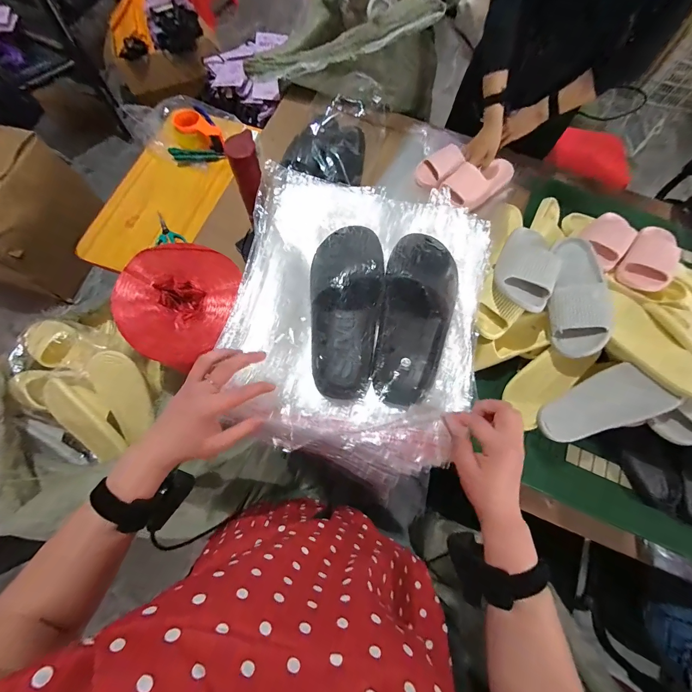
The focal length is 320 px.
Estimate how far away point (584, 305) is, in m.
0.648
